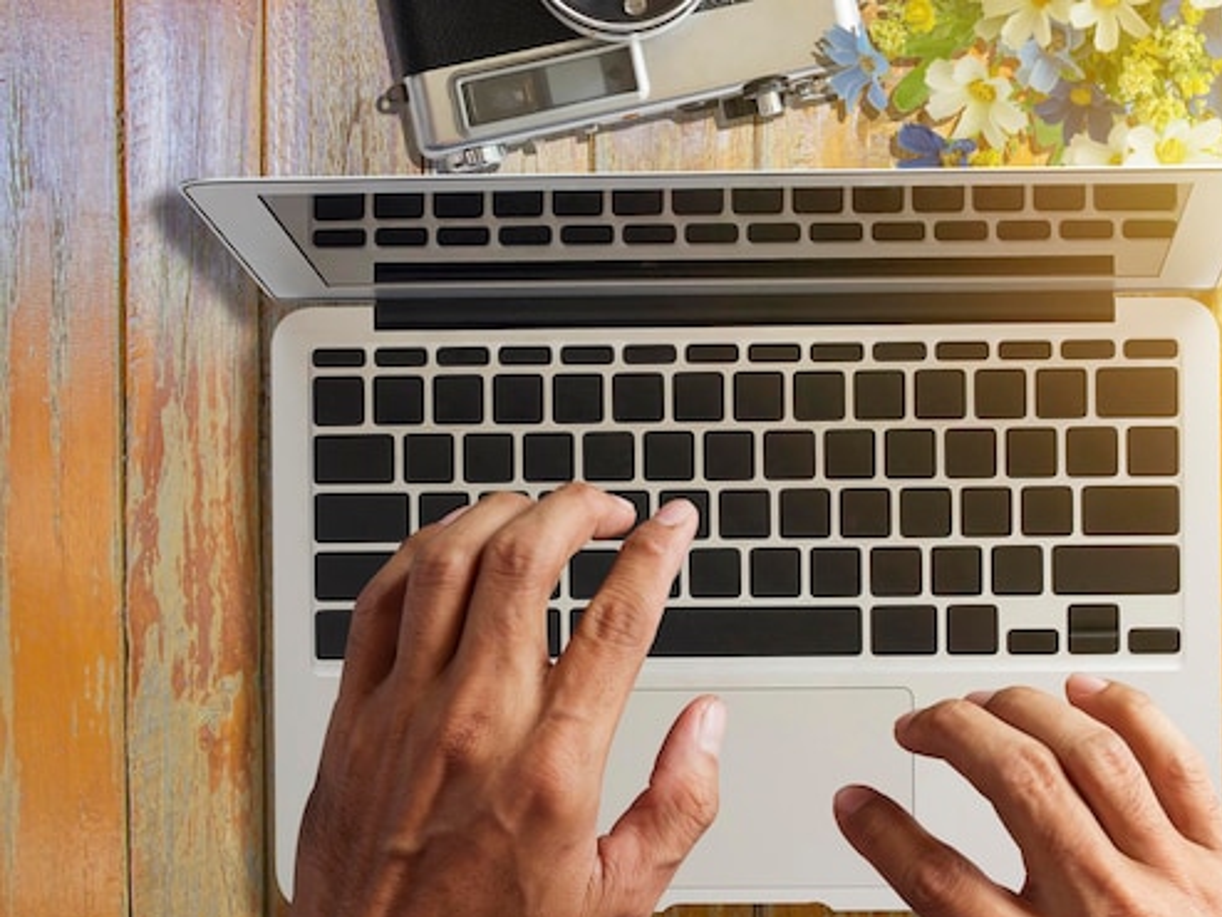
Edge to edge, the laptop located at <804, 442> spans 298 mm.
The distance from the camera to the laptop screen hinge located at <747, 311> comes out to 623 mm.
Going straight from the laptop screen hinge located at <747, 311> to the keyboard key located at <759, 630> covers 102 mm.
